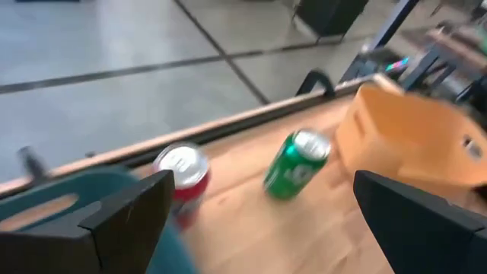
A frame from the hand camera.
1. Is the green can @ [301, 157] too wide to grasp if the fingers open to 0.12 meters?
no
2. In the picture, would the green can @ [301, 157] be moved right or left to get to the red can @ [183, 159]?
left
